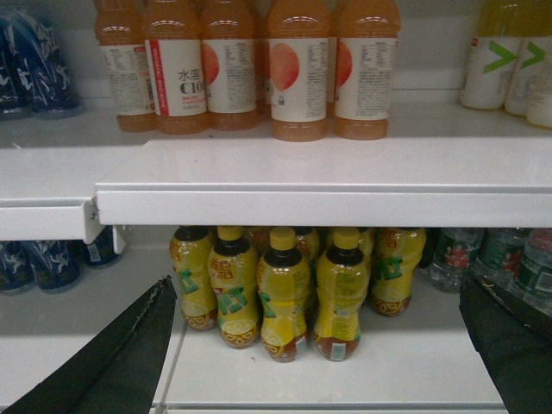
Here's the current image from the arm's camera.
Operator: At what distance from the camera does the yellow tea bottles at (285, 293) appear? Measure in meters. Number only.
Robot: 0.418
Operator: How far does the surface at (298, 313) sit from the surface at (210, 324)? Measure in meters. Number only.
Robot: 0.159
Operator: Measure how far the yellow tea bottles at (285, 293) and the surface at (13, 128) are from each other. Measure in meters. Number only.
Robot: 0.455
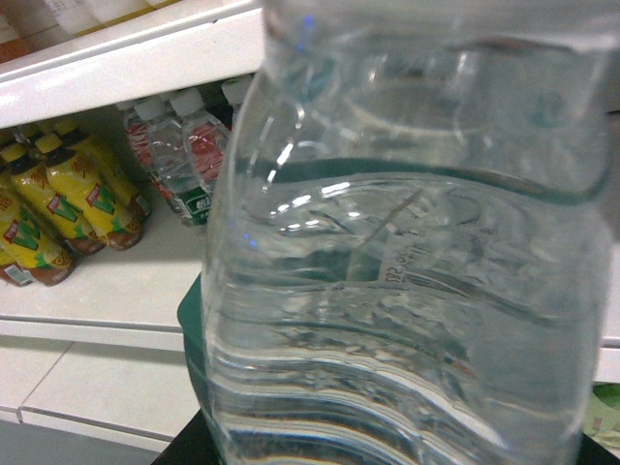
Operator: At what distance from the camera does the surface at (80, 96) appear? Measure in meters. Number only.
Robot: 0.253
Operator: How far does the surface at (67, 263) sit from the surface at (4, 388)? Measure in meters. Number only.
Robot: 0.462
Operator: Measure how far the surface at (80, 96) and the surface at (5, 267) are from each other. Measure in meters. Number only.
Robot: 0.541
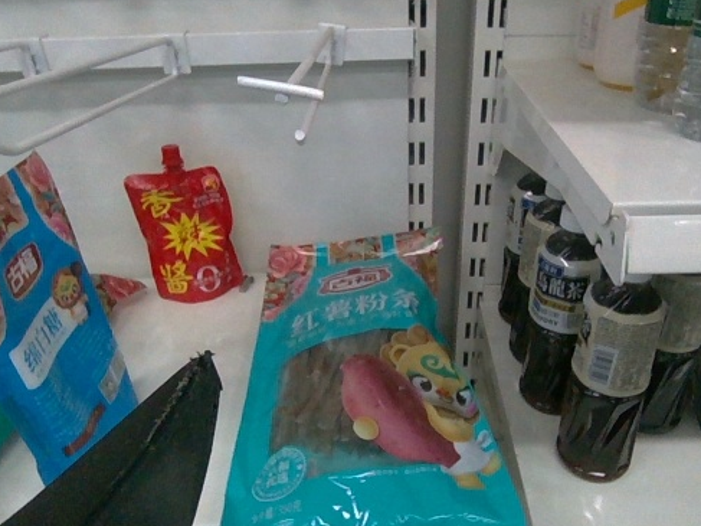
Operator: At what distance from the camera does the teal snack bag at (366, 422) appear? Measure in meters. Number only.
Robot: 0.429
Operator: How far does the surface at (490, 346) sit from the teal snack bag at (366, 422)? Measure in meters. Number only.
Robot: 0.275
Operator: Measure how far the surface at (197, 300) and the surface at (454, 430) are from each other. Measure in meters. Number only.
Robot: 0.351
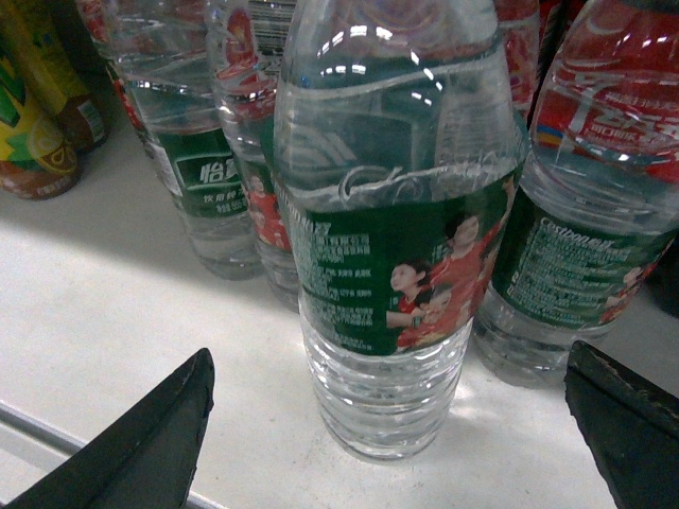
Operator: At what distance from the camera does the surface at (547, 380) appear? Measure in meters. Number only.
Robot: 0.219
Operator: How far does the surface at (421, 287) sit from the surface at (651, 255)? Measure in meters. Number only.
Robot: 0.107
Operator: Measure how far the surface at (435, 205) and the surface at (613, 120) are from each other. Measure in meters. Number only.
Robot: 0.082
